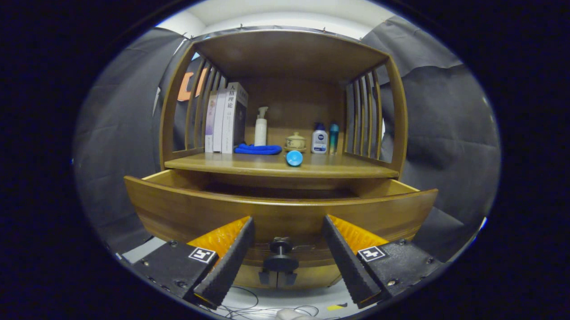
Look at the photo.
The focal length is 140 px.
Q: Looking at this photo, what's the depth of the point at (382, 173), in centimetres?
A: Somewhere near 25.9 centimetres.
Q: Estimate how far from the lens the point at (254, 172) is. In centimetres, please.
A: Close to 25.1 centimetres.
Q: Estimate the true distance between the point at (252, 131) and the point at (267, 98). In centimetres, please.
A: Approximately 16.6 centimetres.
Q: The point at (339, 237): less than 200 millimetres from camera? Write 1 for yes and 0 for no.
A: 1
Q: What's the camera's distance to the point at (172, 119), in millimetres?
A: Maybe 250 millimetres.
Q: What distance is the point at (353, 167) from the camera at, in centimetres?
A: I'd estimate 30.5 centimetres.
